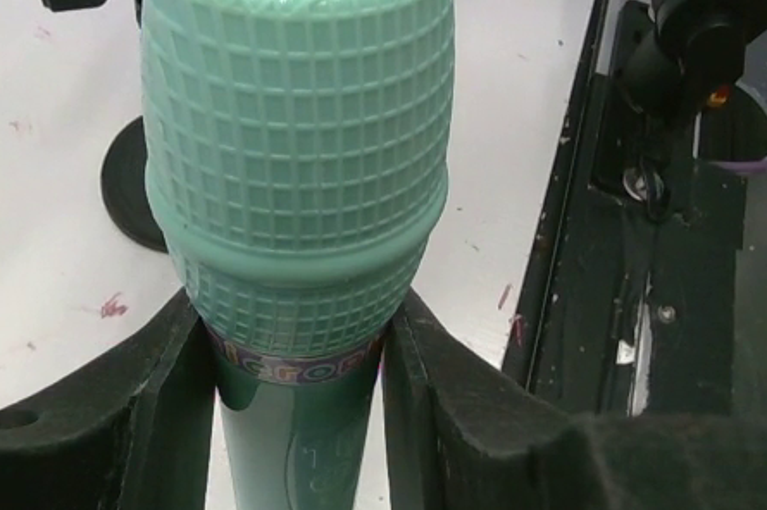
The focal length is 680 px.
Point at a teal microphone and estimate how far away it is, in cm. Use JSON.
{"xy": [300, 52], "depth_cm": 7.3}
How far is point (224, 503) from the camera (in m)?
0.364
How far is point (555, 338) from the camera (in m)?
0.431
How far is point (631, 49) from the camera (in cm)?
55.4
